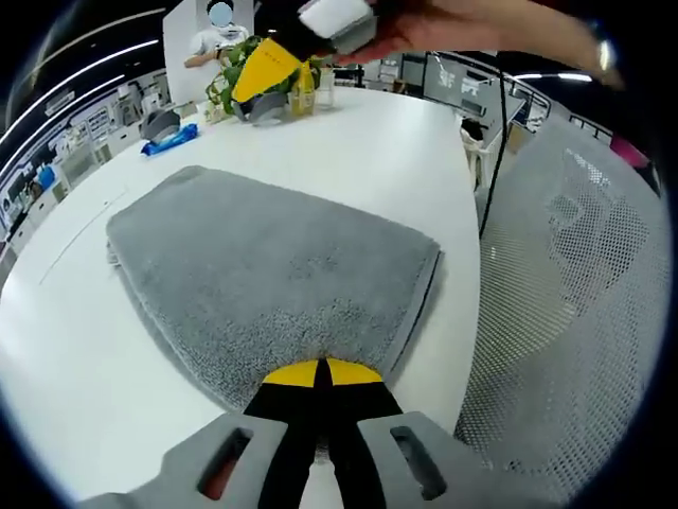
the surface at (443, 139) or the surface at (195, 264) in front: the surface at (195, 264)
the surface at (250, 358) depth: 0.107 m
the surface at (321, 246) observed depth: 0.167 m
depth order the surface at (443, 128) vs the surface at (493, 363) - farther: the surface at (443, 128)
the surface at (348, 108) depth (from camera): 0.622 m
